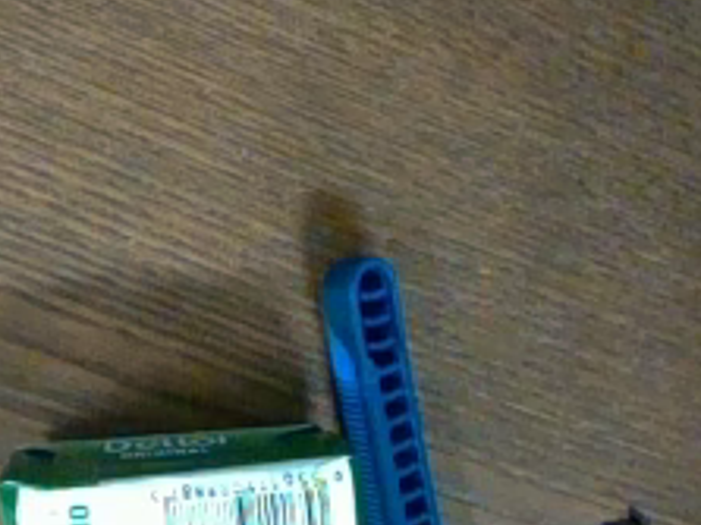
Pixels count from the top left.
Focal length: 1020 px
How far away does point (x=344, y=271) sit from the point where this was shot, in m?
Maybe 0.181 m.
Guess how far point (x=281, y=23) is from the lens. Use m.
I'd say 0.184 m.
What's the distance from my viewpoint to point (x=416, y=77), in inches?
7.5 in or so.
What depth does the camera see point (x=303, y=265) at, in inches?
That's 7.4 in.
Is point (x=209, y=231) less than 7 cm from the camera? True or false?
false
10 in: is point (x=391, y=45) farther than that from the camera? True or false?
false
